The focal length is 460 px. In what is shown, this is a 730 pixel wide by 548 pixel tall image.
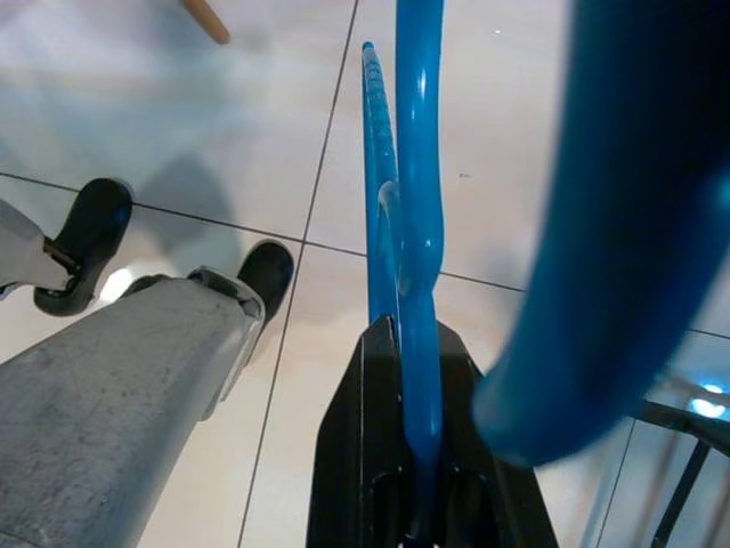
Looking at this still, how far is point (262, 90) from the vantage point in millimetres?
630

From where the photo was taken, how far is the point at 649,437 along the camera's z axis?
677 mm

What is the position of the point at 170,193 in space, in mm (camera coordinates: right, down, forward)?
(-265, -97, 639)

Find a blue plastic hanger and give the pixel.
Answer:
[416,171]

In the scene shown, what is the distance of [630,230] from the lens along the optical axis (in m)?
0.05

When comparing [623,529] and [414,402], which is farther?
[623,529]

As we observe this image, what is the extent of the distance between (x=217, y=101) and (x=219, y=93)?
1.1 cm

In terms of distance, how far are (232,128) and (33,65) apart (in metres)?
0.27

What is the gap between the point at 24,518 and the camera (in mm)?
105

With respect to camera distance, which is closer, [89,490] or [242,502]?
[89,490]

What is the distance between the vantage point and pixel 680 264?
49mm

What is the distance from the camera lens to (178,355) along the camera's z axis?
7.28 inches

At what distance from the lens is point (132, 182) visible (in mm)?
636

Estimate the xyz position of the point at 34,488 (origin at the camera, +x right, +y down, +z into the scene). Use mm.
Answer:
(-80, 55, 112)

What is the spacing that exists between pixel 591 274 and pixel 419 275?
2.5 cm

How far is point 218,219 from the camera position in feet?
2.12

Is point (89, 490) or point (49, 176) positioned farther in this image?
point (49, 176)

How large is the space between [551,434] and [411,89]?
54 mm
